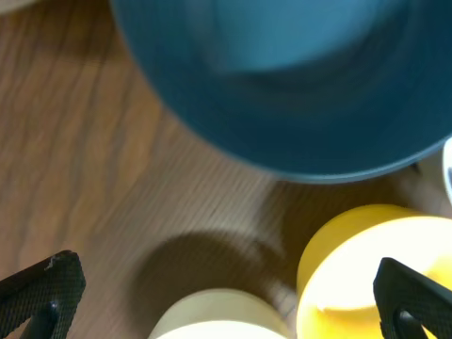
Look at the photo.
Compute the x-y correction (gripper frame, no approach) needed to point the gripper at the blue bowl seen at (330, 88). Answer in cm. Move the gripper 6.3cm right and 3.9cm up.
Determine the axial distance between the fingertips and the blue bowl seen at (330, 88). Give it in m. Something like 0.114m.
